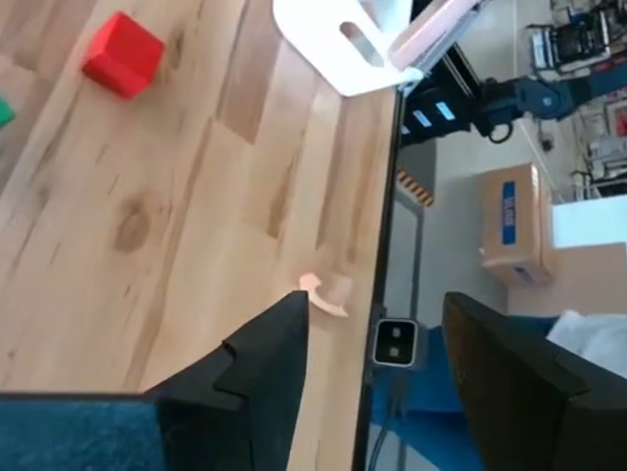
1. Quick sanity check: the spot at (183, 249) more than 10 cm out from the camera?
Yes.
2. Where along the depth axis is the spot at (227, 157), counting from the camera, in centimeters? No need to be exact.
It's roughly 32 cm from the lens.
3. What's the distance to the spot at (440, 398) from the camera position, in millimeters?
Estimated at 771 mm.
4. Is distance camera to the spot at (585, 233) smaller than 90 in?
No.
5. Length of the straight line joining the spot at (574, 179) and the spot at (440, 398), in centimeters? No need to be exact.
It's about 418 cm.
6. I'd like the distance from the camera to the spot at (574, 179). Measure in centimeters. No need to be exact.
The spot at (574, 179) sits about 408 cm away.
